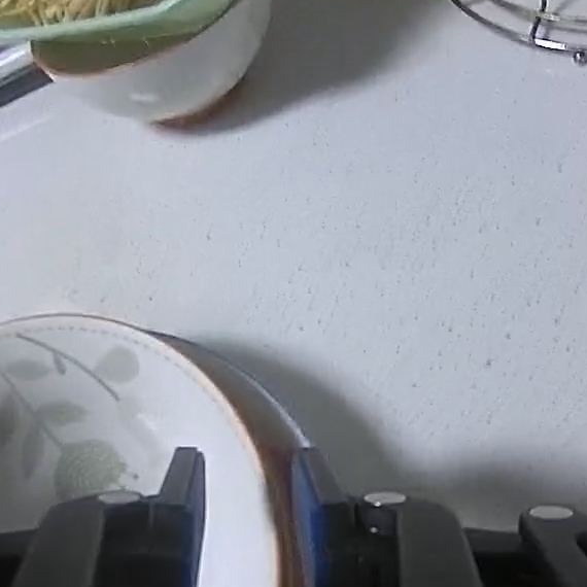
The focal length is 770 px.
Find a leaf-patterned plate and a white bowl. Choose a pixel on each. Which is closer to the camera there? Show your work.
Leaf-patterned plate: at (27, 415), depth ≈ 26.2 cm
White bowl: at (136, 80), depth ≈ 30.6 cm
Comparison: 26.2 < 30.6
Answer: leaf-patterned plate
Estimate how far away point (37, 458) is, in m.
0.256
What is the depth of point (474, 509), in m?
0.221
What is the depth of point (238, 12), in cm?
30.1
